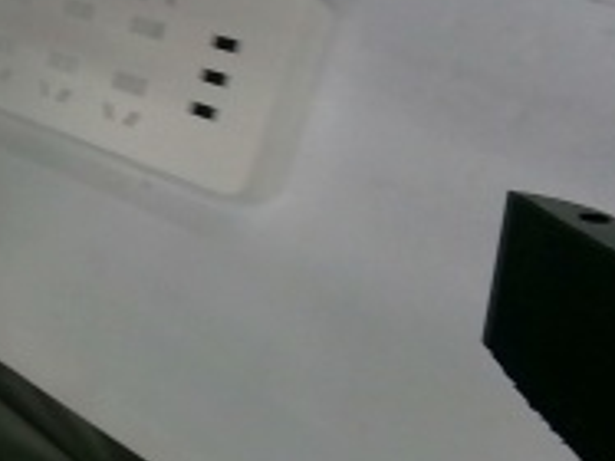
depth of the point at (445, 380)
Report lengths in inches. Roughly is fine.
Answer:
11 in
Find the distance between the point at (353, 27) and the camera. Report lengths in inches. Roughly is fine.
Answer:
12 in
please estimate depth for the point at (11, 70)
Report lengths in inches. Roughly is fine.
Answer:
13 in
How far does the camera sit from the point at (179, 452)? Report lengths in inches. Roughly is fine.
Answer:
13 in
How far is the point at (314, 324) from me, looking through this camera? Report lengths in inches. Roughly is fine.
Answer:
12 in
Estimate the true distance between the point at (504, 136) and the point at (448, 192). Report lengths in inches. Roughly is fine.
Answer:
1 in
